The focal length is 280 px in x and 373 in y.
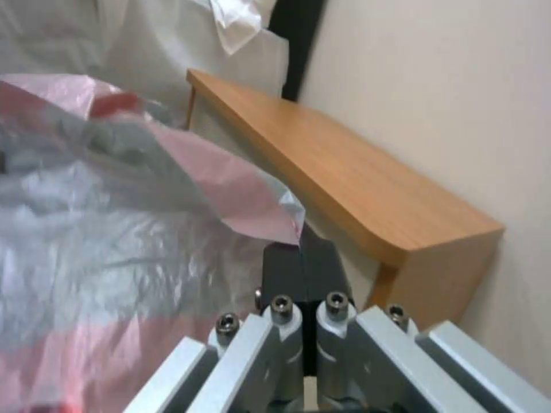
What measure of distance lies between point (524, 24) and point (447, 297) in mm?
313

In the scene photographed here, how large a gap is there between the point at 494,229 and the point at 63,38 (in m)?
0.594

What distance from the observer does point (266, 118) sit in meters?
0.367

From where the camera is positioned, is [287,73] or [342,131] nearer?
[342,131]

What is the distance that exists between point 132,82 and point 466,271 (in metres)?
0.527

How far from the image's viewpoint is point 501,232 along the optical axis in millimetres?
391

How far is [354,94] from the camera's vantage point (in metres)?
0.600

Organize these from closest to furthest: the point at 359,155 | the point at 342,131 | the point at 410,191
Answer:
the point at 410,191, the point at 359,155, the point at 342,131

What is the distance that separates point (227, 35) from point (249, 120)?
270 mm

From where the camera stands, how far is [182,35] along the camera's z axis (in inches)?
19.52

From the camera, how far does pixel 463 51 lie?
0.444 meters

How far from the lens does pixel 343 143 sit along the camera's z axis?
0.440m

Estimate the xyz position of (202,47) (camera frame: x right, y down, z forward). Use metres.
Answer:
(-0.138, -0.222, 0.519)

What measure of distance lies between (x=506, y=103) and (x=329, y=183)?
13.38 inches

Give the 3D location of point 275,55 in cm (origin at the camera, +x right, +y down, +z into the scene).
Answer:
(-0.2, -25.2, 62.0)

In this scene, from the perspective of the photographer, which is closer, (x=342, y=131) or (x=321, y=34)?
(x=342, y=131)

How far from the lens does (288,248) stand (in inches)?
4.82

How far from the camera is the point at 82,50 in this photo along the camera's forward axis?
0.376 m

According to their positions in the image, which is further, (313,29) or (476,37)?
(313,29)

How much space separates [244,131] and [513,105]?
387 millimetres

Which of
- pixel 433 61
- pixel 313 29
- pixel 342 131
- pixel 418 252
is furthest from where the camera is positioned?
pixel 313 29

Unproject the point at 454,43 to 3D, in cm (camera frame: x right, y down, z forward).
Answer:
(29.2, -20.0, 45.4)

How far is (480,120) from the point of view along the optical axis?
1.399ft
